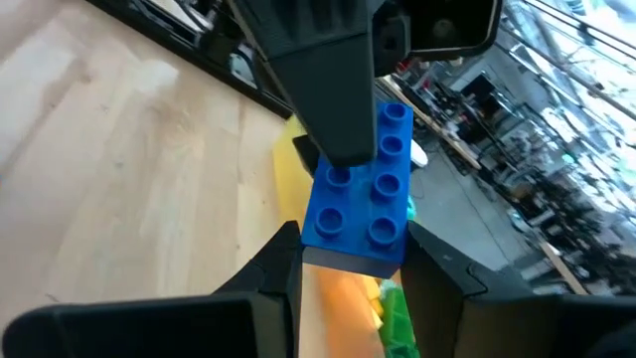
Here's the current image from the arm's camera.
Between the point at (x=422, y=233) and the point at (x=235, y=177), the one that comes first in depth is the point at (x=422, y=233).
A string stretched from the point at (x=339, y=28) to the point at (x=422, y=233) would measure 62 mm.
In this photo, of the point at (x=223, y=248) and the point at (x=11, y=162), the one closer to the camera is the point at (x=11, y=162).
